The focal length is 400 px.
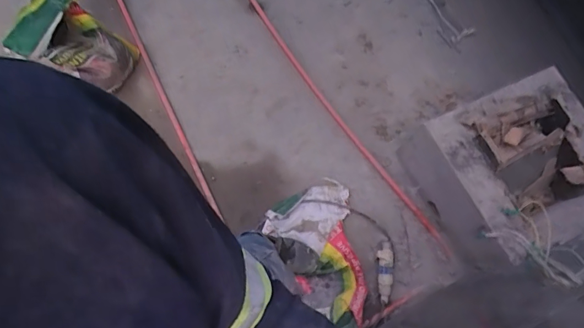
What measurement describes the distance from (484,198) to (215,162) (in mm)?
934

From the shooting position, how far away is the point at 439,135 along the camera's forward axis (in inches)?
51.30

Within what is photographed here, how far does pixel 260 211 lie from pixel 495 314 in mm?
839

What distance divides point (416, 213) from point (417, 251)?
149 mm

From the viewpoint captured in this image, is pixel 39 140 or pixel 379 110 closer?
pixel 39 140

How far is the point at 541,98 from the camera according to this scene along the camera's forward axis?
4.154 feet

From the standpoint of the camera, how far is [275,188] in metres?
1.45

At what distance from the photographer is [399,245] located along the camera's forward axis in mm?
1443

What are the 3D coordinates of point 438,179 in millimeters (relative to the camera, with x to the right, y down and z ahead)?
(515, 55, 1418)

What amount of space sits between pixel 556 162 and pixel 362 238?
27.19 inches

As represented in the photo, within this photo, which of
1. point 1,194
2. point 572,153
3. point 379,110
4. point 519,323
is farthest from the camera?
point 379,110

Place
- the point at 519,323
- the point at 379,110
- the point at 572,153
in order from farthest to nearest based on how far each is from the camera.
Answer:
the point at 379,110, the point at 572,153, the point at 519,323

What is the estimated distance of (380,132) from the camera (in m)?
1.59

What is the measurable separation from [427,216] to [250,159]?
697 mm

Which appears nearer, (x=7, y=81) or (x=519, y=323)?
(x=7, y=81)

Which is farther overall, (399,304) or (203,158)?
(203,158)

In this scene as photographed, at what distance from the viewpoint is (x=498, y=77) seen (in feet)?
5.73

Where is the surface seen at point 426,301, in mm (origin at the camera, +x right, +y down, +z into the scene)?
(446, 459, 1341)

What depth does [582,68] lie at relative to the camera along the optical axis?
1612 mm

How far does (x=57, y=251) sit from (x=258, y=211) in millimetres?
1345

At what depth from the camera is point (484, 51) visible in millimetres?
1758

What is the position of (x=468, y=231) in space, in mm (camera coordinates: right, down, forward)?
(627, 241, 1430)

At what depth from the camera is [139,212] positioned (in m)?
0.18
